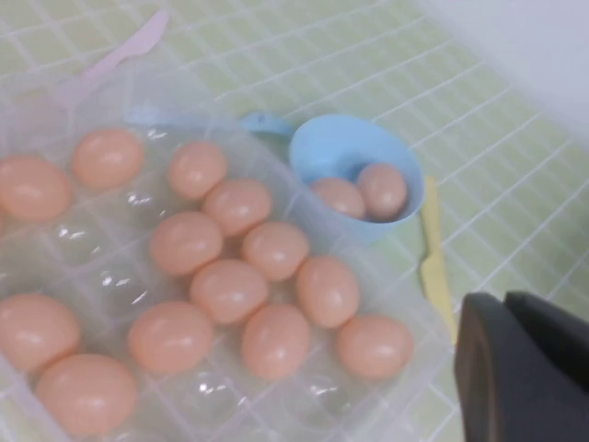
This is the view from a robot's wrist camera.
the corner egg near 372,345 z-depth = 0.380 m
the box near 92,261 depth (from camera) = 0.390 m
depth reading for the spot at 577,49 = 0.630 m
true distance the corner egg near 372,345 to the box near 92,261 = 0.202 m
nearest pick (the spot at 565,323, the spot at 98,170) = the spot at 565,323
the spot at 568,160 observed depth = 0.642 m
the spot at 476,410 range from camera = 0.104 m
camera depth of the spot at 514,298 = 0.110 m
